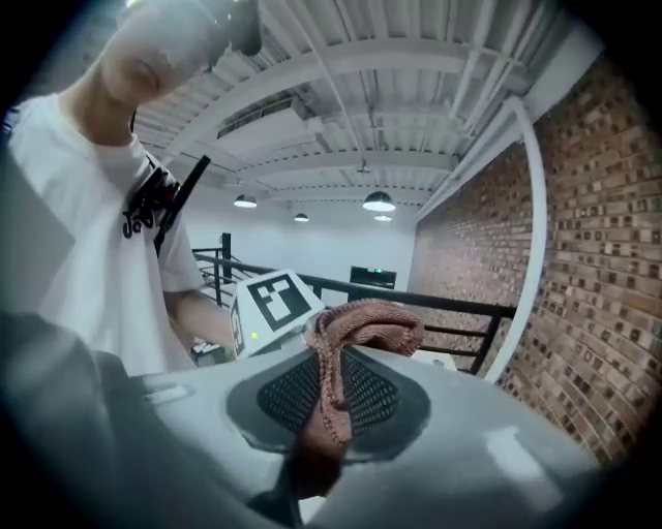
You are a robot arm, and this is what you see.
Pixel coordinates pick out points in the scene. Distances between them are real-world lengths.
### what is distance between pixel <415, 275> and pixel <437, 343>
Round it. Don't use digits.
ten feet

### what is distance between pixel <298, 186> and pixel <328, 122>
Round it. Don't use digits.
twelve feet

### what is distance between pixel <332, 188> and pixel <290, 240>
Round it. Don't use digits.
eleven feet

